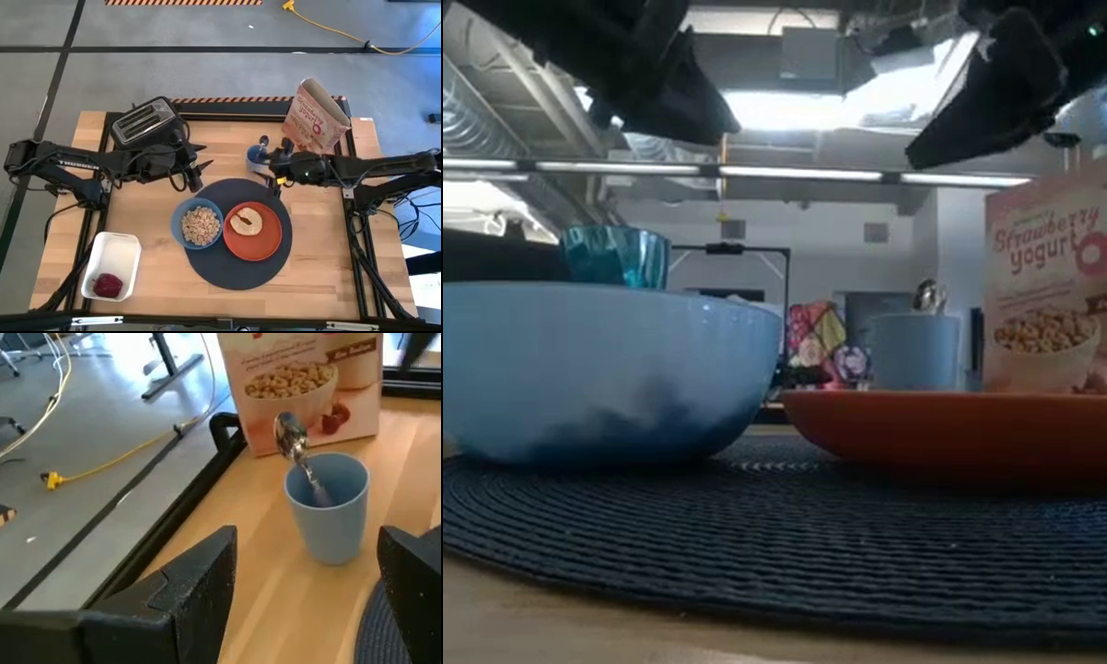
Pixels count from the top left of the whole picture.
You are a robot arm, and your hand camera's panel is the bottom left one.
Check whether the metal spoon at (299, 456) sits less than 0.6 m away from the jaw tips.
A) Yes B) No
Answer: A
